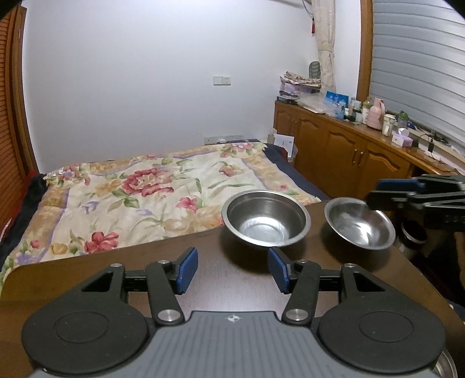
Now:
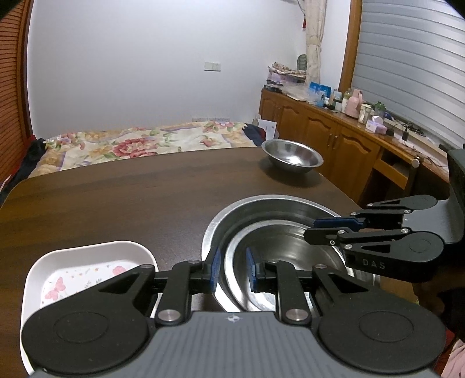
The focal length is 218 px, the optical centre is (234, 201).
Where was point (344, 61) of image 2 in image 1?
[360, 67]
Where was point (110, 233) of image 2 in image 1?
out of view
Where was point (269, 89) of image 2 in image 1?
[283, 101]
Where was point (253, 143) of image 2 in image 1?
[277, 167]
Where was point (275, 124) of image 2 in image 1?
[292, 138]
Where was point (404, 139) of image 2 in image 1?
[430, 150]
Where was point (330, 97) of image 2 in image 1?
[349, 107]
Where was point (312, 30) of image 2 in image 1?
[323, 35]
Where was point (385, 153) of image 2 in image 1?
[414, 169]
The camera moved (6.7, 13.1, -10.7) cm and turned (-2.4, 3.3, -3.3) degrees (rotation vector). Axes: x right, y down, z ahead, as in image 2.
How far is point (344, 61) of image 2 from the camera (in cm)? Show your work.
Same point in image 1: (360, 67)
Lens distortion: too large to triangulate
Depth by eye ≈ 150.0 cm
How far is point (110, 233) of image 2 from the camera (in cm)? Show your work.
Same point in image 1: out of view, so can't triangulate
Depth by eye ≈ 24.5 cm
